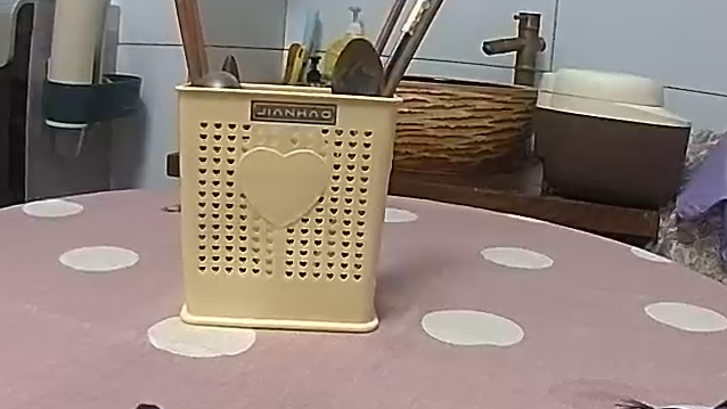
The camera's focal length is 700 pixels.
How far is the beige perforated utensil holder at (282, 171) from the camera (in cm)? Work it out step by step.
True size ≈ 13.1 cm
Edges: (180, 203), (384, 211)
Apparent size = sqrt((384 - 180)^2 + (211 - 203)^2) = 204 px
Depth = focal length * true size / apparent size = 700 * 13.1 / 204 = 45.0 cm
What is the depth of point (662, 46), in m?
1.374
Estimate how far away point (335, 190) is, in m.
0.438
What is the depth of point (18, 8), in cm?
88.3
